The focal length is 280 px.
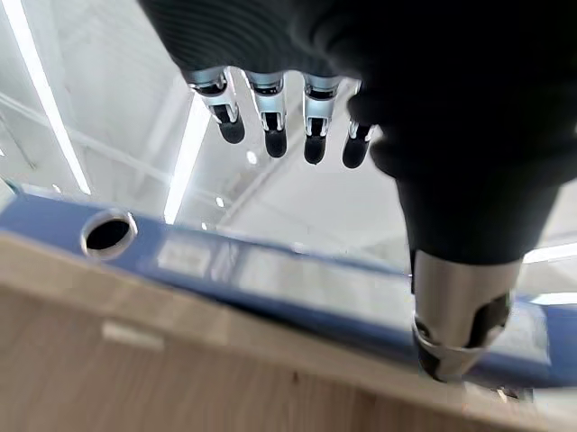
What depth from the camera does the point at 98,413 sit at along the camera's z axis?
16.4 cm

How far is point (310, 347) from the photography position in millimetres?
160

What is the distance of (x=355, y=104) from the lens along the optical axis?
65mm

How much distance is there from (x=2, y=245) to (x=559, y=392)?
31.9cm

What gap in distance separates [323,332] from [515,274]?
109 mm

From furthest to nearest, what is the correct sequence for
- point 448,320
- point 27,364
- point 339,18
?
point 27,364 > point 448,320 > point 339,18

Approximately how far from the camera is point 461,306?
75 millimetres

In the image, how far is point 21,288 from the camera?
12.6 cm

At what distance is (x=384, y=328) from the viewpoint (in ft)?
0.52

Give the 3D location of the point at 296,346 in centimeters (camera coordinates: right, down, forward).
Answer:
(0.1, 6.5, 15.8)

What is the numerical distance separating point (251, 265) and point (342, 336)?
0.07m

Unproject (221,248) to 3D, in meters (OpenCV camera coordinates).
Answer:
(-0.046, 0.011, 0.174)

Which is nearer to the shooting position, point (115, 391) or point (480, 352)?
point (480, 352)

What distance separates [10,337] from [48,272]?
0.07m

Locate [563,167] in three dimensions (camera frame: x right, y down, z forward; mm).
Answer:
(54, -13, 57)

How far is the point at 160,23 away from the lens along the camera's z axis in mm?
65

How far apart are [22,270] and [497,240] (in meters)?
0.18

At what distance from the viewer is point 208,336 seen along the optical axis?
0.14 meters

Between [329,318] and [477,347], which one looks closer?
[477,347]

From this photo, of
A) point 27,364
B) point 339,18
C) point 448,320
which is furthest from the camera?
point 27,364

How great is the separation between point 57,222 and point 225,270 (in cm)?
10.4

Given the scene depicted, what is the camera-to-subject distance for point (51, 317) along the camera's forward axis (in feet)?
0.54

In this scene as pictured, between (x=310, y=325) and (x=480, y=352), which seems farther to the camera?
(x=310, y=325)
